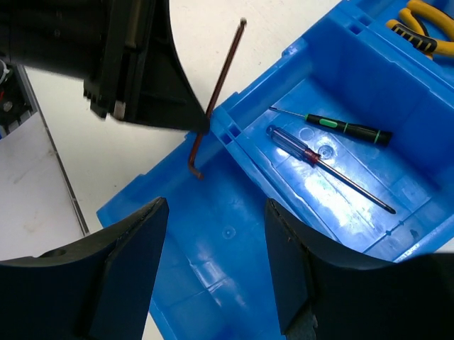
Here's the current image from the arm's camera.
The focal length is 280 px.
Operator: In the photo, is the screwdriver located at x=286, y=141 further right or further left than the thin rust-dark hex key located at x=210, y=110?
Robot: right
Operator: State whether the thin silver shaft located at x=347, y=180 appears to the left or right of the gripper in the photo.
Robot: right
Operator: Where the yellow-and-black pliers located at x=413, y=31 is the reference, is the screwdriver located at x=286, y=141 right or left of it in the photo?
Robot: left
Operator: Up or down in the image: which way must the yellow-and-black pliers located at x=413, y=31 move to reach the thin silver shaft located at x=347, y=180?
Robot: down
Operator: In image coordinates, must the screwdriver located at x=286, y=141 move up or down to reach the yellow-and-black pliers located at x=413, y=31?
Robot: up
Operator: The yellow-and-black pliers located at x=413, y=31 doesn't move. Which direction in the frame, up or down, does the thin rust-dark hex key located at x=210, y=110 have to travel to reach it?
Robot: up
